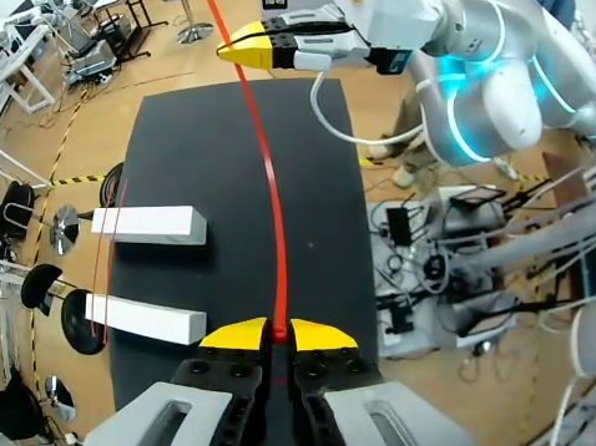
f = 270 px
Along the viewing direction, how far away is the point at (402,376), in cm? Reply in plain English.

Measured from the camera, the point at (402,376) is 119.7 cm away.

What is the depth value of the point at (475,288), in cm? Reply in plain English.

The estimated depth of the point at (475,288) from the camera is 120.4 cm.

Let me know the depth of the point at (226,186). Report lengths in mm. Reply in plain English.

The point at (226,186) lies at roughly 655 mm from the camera.

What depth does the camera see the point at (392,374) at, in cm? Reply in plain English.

In this image, the depth of the point at (392,374) is roughly 120.1 cm.

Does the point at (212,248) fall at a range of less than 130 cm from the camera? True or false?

true

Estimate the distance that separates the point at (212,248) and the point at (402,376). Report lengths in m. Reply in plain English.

distance from the point at (212,248) to the point at (402,376) is roughly 1.258 m

